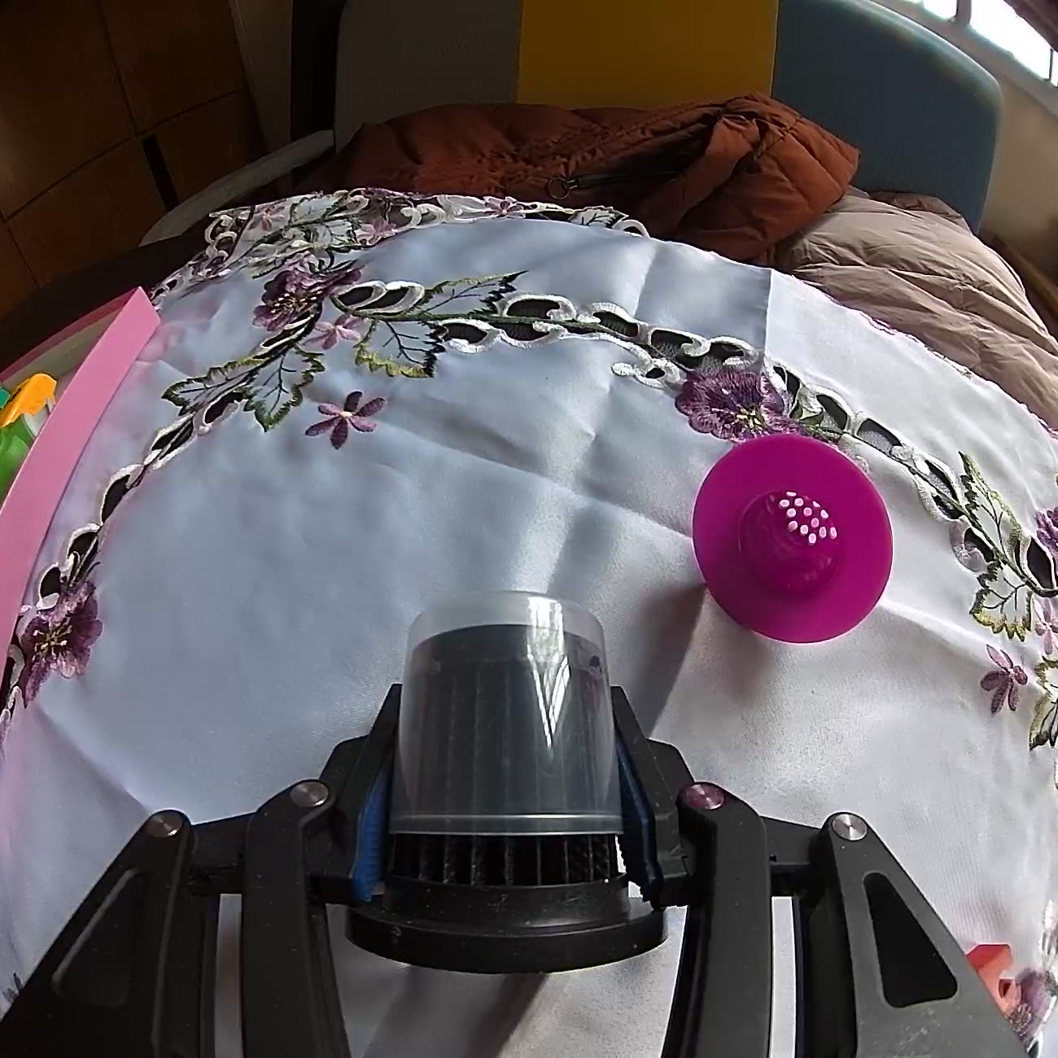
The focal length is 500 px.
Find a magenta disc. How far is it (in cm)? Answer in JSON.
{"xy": [790, 523], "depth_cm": 11.1}
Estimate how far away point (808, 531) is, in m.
0.108
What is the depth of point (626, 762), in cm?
8.6
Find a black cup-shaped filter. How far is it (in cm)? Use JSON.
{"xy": [505, 706], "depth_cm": 8.1}
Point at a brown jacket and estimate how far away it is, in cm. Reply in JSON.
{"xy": [741, 174], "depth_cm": 31.4}
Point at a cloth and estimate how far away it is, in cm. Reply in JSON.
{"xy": [383, 405], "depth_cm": 16.9}
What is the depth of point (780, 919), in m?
0.089
